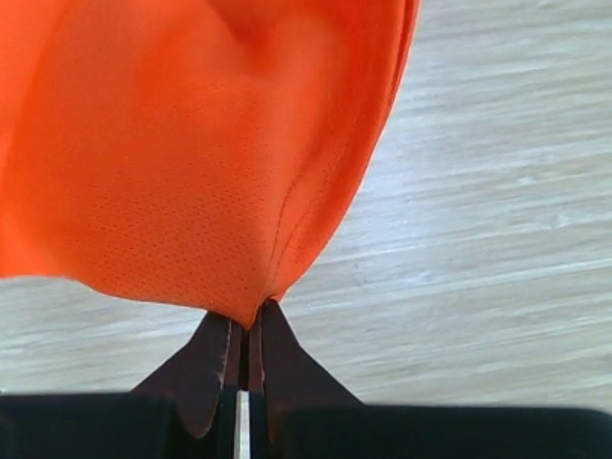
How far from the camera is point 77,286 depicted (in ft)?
0.801

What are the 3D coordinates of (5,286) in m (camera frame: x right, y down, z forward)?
(-0.127, 0.024, 0.239)

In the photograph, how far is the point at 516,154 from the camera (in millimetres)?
255

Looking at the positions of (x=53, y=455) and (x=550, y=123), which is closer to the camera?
(x=53, y=455)

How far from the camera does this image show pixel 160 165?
0.172 meters

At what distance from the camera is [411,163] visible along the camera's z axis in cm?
24.9

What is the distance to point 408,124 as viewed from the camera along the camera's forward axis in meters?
0.244

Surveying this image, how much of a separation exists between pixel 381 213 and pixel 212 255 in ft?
0.384

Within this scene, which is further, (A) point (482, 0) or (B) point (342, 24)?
(A) point (482, 0)

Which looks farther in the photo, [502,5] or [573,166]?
[573,166]

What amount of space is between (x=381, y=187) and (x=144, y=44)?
111mm

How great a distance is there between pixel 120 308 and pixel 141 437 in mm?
228

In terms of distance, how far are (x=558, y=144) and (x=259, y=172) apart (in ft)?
0.491

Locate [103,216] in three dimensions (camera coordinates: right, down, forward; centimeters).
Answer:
(-6.0, -0.4, 17.2)

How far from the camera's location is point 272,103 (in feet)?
0.595

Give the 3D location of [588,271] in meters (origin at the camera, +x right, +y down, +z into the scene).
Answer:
(0.127, 0.019, 0.278)

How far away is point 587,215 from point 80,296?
22.3 centimetres

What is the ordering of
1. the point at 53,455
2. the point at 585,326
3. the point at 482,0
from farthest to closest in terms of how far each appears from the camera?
1. the point at 585,326
2. the point at 482,0
3. the point at 53,455

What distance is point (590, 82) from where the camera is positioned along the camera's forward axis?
9.85 inches

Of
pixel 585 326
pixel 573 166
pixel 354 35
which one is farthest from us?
pixel 585 326

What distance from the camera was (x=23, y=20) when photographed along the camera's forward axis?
19.9cm

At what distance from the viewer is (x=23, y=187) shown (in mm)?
194
